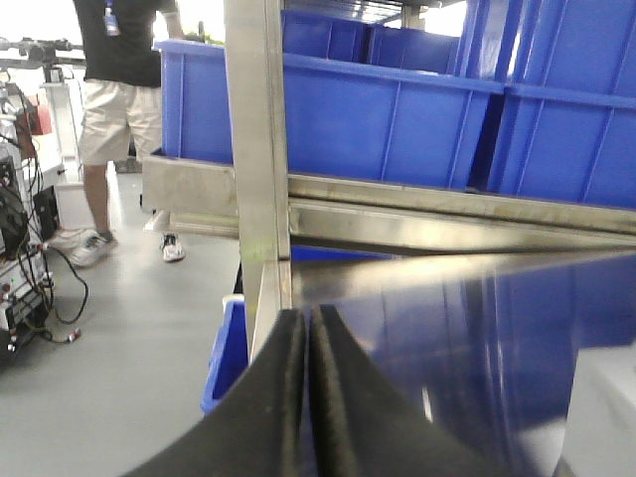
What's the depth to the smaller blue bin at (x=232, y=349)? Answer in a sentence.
The estimated depth of the smaller blue bin at (x=232, y=349) from the camera is 107.9 cm.
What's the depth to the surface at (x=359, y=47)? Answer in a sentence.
The estimated depth of the surface at (x=359, y=47) from the camera is 105.3 cm.
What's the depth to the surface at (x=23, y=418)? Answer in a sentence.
The estimated depth of the surface at (x=23, y=418) from the camera is 157.5 cm.
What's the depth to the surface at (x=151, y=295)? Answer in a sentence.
The estimated depth of the surface at (x=151, y=295) from the camera is 226.6 cm.
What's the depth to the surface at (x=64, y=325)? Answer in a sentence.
The estimated depth of the surface at (x=64, y=325) from the camera is 212.9 cm.
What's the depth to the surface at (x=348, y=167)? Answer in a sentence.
The estimated depth of the surface at (x=348, y=167) from the camera is 71.3 cm.
